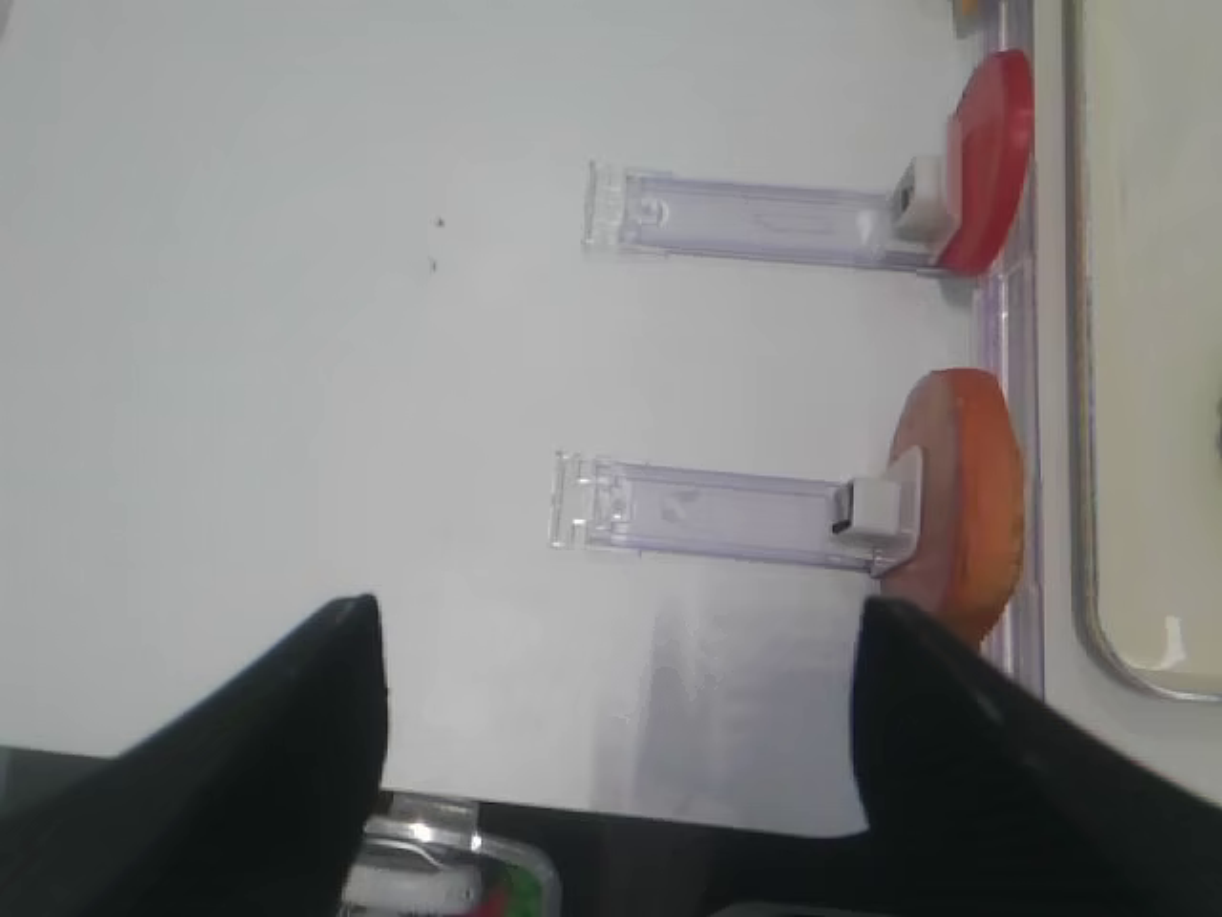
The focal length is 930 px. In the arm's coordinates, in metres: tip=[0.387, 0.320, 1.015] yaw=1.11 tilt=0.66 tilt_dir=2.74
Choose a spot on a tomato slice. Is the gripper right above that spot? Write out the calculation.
Tomato slice: pixel (984, 161)
Going straight down, the gripper lands at: (642, 669)
Offset right in the image ≈ 0.126 m
Offset up in the image ≈ 0.174 m
Image right, in the arm's axes = (cos(yaw), sin(yaw)) = (cos(1.11), sin(1.11)) = (0.445, 0.896)
Image up, in the arm's axes = (-sin(yaw), cos(yaw)) = (-0.896, 0.445)
Move = offset right * image right + offset up * image up = 0.126 * (0.445, 0.896) + 0.174 * (-0.896, 0.445) = (-0.100, 0.190) m
New position = tip + move = (0.387, 0.320) + (-0.100, 0.190) = (0.287, 0.510) m
Distance to move = sqrt((-0.100)^2 + 0.190^2) = 0.215 m
Lined up (within 0.02 m)? 0.215 >= 0.02, so no
